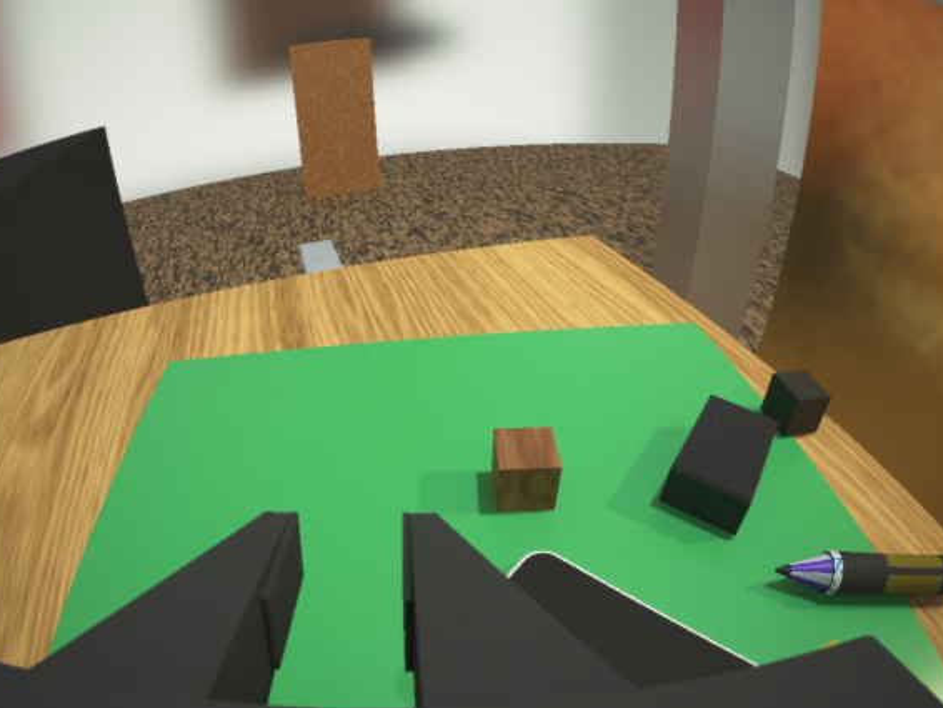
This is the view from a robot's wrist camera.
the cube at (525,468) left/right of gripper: right
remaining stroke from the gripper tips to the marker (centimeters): 2.5
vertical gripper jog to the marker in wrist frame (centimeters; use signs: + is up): -4.7
